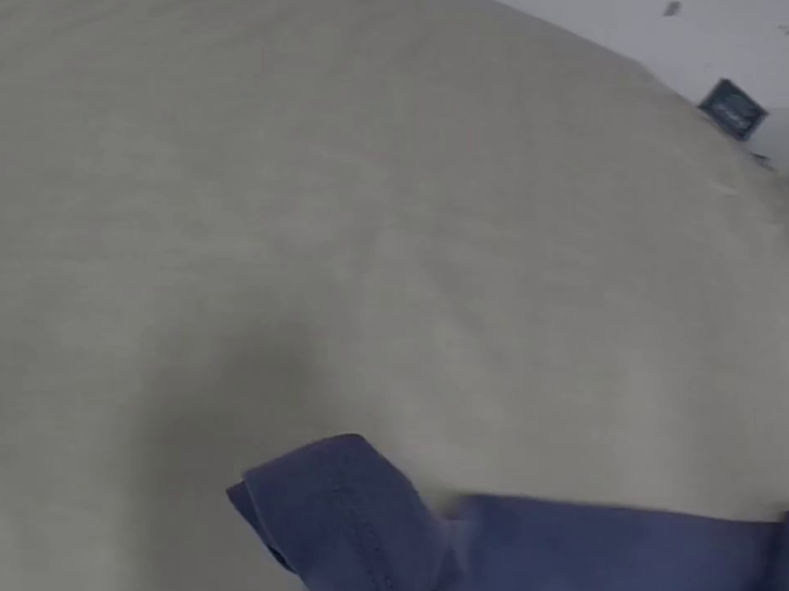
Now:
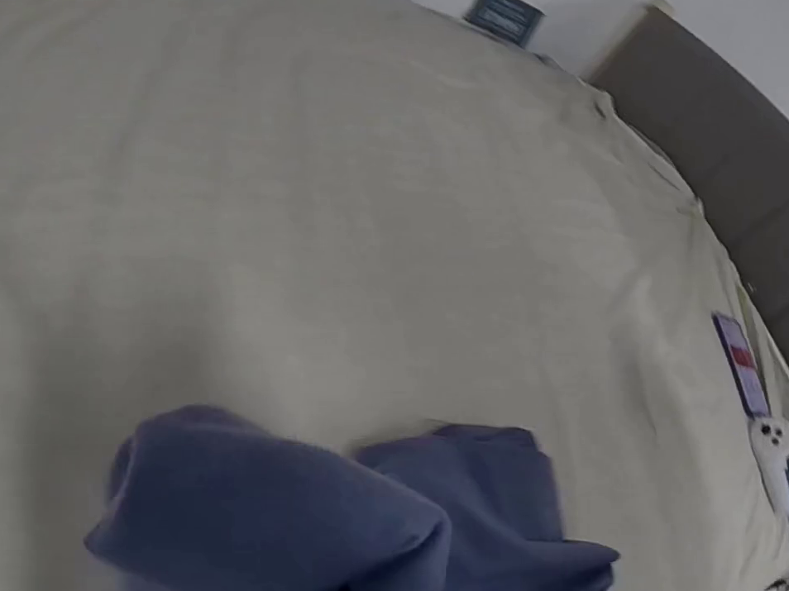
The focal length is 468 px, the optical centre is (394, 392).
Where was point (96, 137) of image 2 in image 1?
[488, 182]
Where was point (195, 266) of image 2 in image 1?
[593, 338]
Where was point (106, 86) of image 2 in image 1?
[476, 127]
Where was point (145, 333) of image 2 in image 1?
[567, 389]
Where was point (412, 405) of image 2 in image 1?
[716, 486]
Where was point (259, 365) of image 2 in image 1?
[638, 435]
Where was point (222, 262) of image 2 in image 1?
[608, 339]
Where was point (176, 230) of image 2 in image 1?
[574, 299]
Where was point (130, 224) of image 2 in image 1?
[540, 283]
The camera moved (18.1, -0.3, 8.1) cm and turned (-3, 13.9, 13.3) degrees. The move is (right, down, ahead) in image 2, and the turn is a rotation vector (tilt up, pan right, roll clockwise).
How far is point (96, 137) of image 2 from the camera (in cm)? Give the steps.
In image 1: (488, 182)
Lens distortion: too large to triangulate
Depth ≈ 28.7 cm
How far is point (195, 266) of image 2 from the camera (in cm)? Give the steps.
In image 1: (593, 338)
Lens distortion: too large to triangulate
Depth ≈ 28.0 cm
